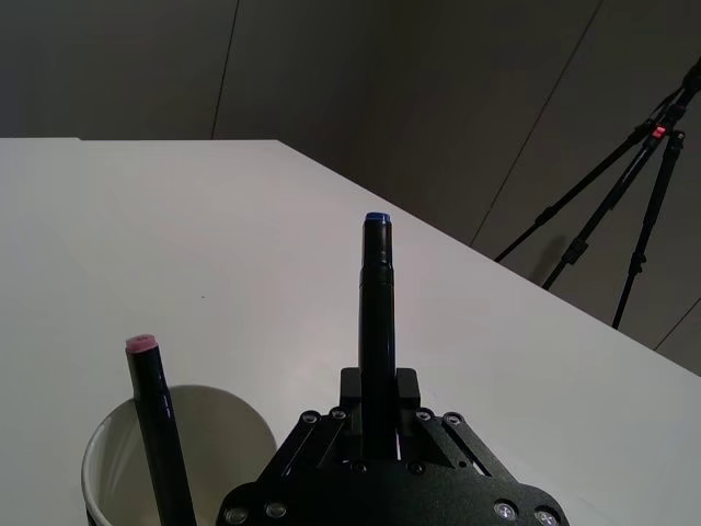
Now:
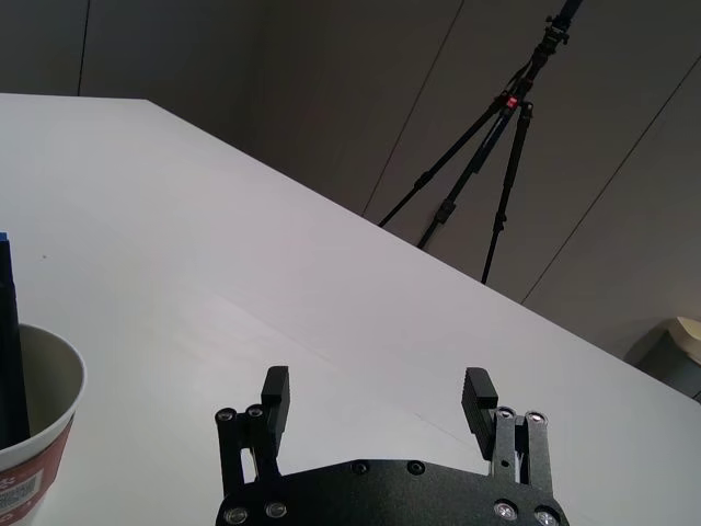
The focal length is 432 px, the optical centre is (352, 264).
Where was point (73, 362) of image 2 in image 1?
[260, 436]
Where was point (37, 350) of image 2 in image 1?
[225, 418]
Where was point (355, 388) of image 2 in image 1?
[514, 466]
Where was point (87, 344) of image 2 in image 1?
[243, 393]
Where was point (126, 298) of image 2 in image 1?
[276, 344]
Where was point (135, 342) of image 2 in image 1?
[286, 394]
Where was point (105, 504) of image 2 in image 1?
out of view
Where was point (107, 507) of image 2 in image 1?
out of view
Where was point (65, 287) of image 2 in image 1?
[221, 330]
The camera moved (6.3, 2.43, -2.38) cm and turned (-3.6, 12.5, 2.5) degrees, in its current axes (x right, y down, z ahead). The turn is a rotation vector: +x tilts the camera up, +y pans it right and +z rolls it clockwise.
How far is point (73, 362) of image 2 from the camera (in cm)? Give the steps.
Same point in image 1: (260, 436)
Lens distortion: small
Without the rotation = (260, 436) rotated by (3.6, -12.5, -2.5) degrees = (166, 422)
Parallax in x = 166 - 73 = 93 px
Pixels from centre = 166 - 352 = -186 px
Depth = (focal length * move right - pixels from centre * move ahead) / parallax = (432 * 6.3 - (-186) * (-2.38)) / 93 = (2721.6 - 442.68) / 93 = 2278.92 / 93 = 24.5 cm
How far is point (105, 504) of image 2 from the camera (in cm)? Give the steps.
Same point in image 1: out of view, so can't triangulate
Depth ≈ 29.3 cm
